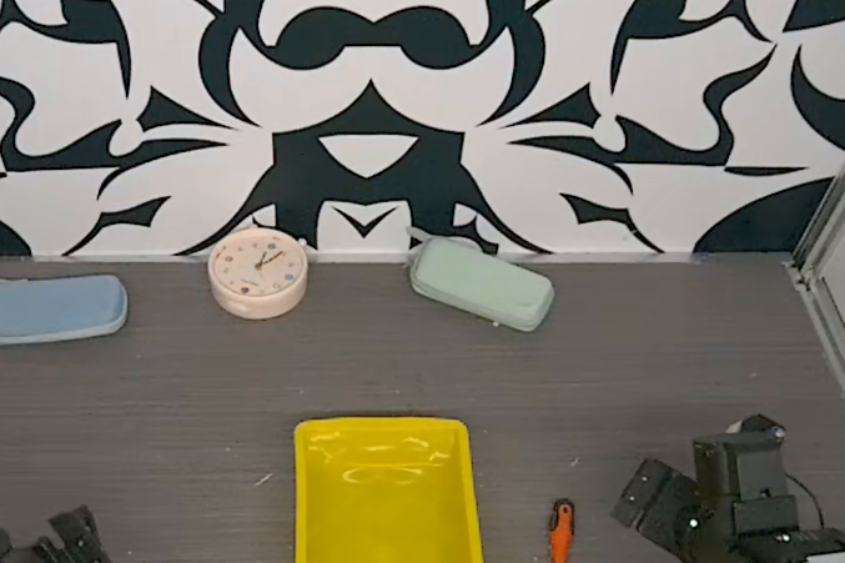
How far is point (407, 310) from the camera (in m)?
1.187
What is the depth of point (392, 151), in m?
1.155
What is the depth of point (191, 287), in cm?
119.2
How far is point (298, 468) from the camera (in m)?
0.951
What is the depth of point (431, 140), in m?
1.150
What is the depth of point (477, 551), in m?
0.899
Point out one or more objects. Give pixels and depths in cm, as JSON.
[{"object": "mint green zip case", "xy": [496, 287], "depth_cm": 118.3}, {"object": "blue zip case", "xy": [50, 306], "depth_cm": 115.1}, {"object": "pink round alarm clock", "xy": [256, 274], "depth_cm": 118.9}]
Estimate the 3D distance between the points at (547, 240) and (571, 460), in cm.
35.3
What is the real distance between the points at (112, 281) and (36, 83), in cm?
24.6
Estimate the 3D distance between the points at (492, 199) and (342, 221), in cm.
19.5
